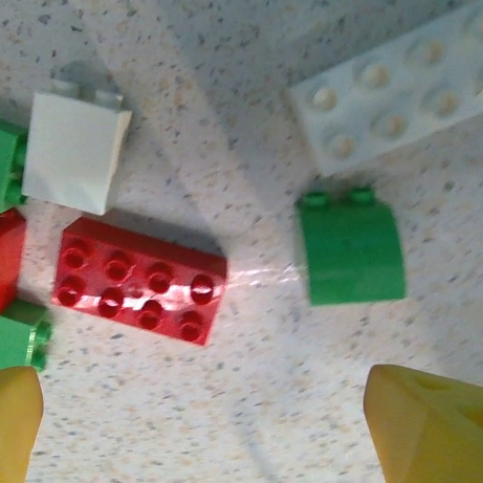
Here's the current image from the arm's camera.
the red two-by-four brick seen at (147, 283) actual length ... 6.1 cm
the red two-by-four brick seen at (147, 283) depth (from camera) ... 15.0 cm
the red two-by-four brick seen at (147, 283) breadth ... 3.5 cm
